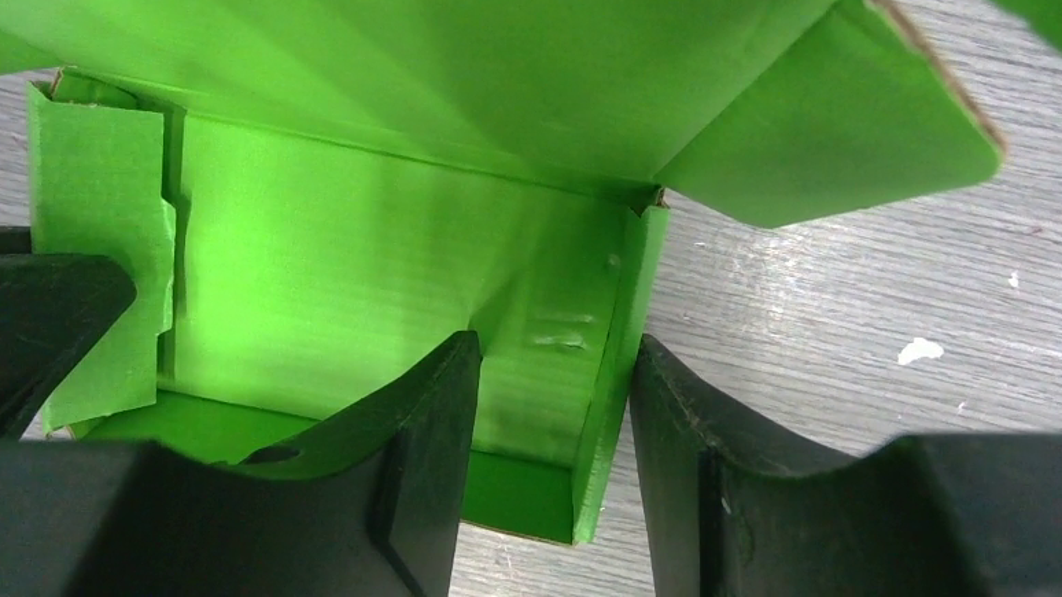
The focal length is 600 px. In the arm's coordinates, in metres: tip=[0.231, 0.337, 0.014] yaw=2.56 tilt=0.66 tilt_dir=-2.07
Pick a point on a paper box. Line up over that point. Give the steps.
Paper box: at (494, 129)
Going straight down, the gripper lands at: (551, 344)
Offset right in the image ≈ -0.007 m
Offset up in the image ≈ 0.052 m
Image right, in the arm's axes = (cos(yaw), sin(yaw)) = (cos(2.56), sin(2.56)) = (-0.836, 0.549)
Image up, in the arm's axes = (-sin(yaw), cos(yaw)) = (-0.549, -0.836)
Move = offset right · image right + offset up · image up = -0.007 · (-0.836, 0.549) + 0.052 · (-0.549, -0.836) = (-0.023, -0.047) m
New position = tip + move = (0.231, 0.337) + (-0.023, -0.047) = (0.208, 0.290) m
Distance to move = √((-0.023)² + (-0.047)²) = 0.052 m
Lined up before moving (within 0.02 m)? 0.052 ≥ 0.02, so no
